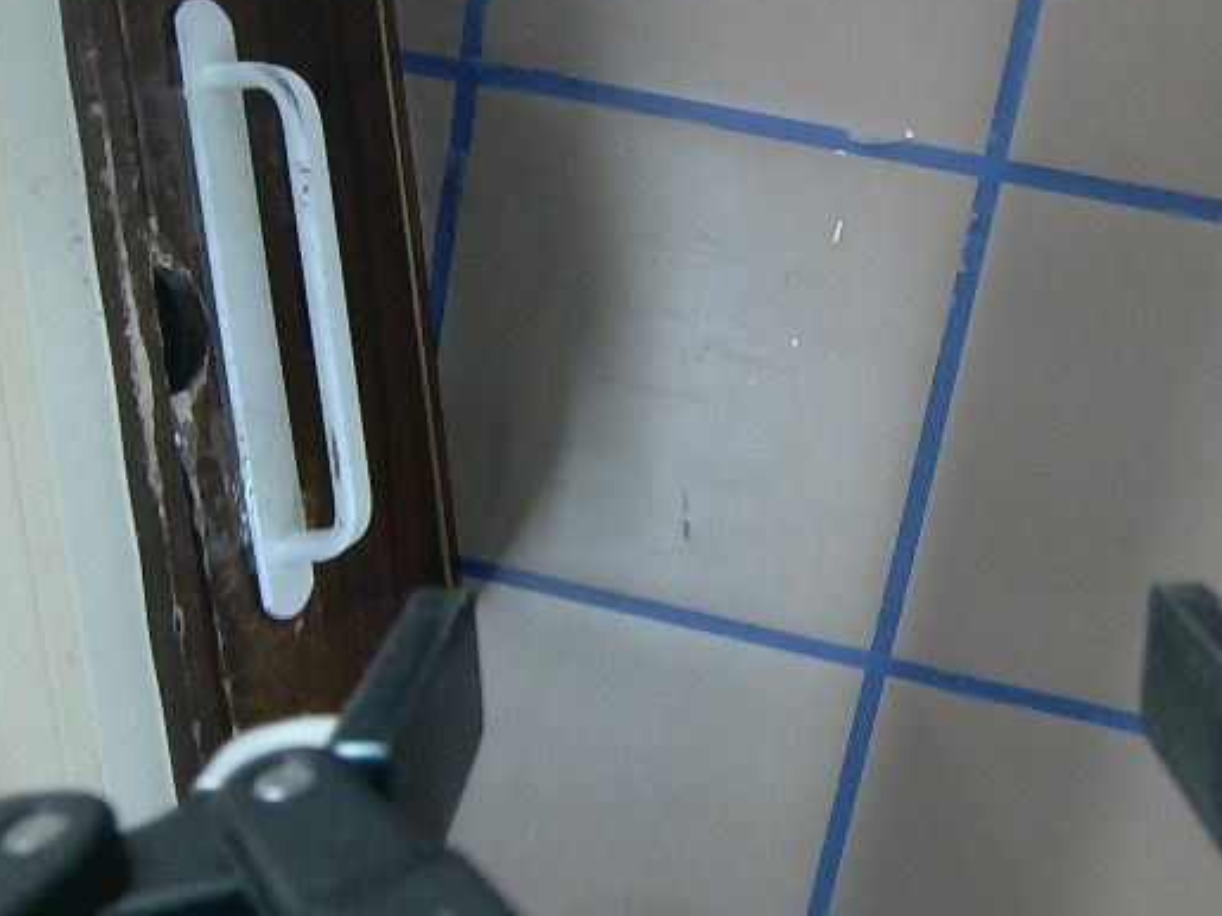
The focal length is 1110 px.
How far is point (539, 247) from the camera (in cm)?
50.6
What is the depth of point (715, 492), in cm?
51.4
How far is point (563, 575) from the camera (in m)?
0.53
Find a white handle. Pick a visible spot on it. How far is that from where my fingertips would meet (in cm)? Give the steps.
Where the fingertips would meet: pixel (808, 611), depth ≈ 15.9 cm
White handle: pixel (285, 546), depth ≈ 36.5 cm
Ahead = object depth - fingertip depth = 36.5 - 15.9 = 20.6 cm
Right of the fingertips ≈ -15.7 cm
Down from the fingertips ≈ 2.9 cm
Total distance = sqrt(ahead^2 + right^2 + down^2) = sqrt(20.6^2 + (-15.7)^2 + 2.9^2) = 26.1 cm
